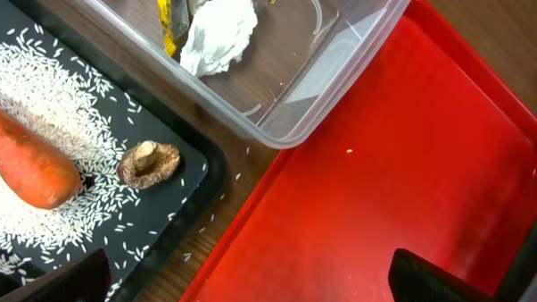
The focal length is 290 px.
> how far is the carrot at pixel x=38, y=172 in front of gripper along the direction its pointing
roughly 9.3 cm
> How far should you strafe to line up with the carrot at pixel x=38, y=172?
left: 13.8 cm
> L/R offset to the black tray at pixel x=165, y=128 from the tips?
left: 7.2 cm
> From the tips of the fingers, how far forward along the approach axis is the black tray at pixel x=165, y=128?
roughly 15.9 cm
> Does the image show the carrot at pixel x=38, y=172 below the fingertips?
no
